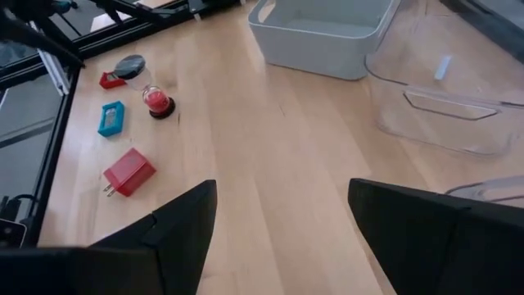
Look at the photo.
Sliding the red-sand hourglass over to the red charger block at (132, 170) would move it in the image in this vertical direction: down.
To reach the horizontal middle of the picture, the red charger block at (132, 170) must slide right.
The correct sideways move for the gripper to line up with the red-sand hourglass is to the left.
